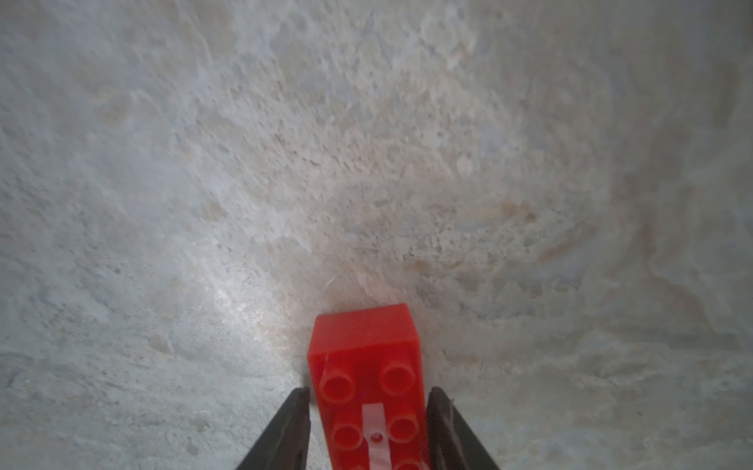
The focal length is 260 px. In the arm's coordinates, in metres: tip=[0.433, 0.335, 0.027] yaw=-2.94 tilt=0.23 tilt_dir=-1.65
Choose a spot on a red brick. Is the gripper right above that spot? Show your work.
Red brick: at (364, 345)
Where the gripper would land: (366, 399)
Error right in the image ≈ -0.002 m
Error up in the image ≈ 0.030 m
Image right, in the arm's axes = (cos(yaw), sin(yaw)) = (cos(-2.94), sin(-2.94)) = (-0.980, -0.200)
Image up, in the arm's axes = (-sin(yaw), cos(yaw)) = (0.200, -0.980)
Move = error right × image right + error up × image up = -0.002 × (-0.980, -0.200) + 0.030 × (0.200, -0.980) = (0.008, -0.029) m
New position = tip + move = (0.433, 0.335) + (0.008, -0.029) = (0.441, 0.306) m
Length of the move = √(0.008² + (-0.029)²) = 0.030 m
Lined up (within 0.02 m)? 0.030 ≥ 0.02, so no
